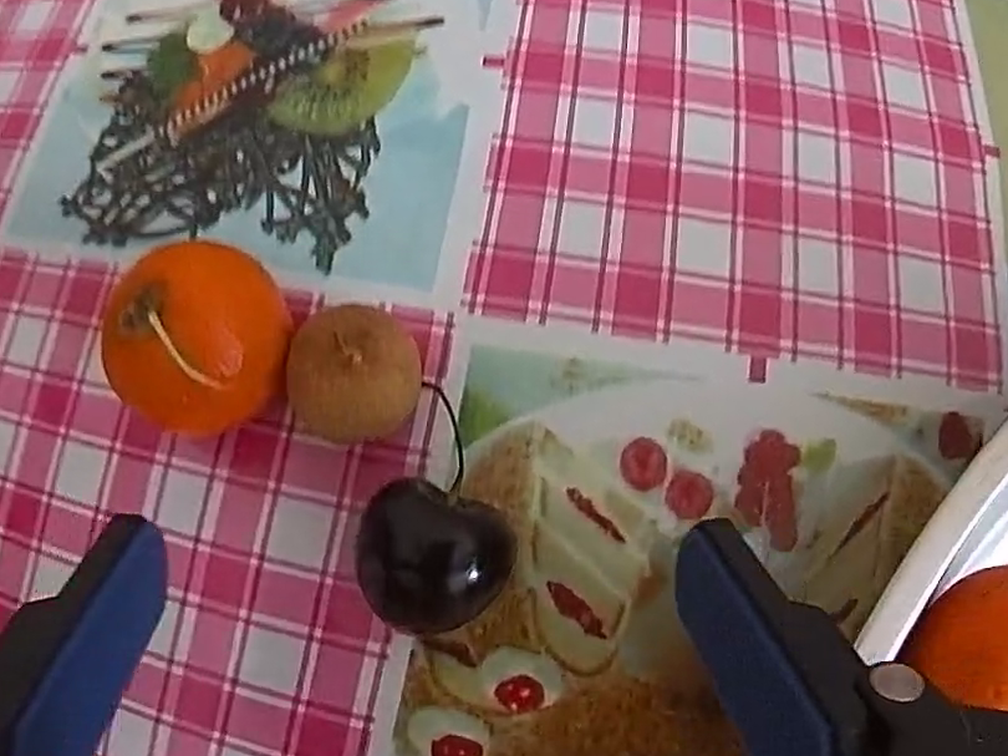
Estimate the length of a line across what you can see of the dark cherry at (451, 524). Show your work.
Real span ≈ 2.6 cm
Edges: (380, 490), (517, 556)
Apparent span = √((517 - 380)² + (556 - 490)²) = 152 px
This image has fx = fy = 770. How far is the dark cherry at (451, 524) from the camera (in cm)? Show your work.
Depth = focal length × real span / apparent span = 770 × 2.6 / 152 = 13.2 cm
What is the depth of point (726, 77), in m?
0.164
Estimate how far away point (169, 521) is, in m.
0.149
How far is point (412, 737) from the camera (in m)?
0.129
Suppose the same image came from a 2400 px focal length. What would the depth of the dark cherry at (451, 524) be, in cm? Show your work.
Depth = focal length × real span / apparent span = 2400 × 2.6 / 152 = 41.1 cm
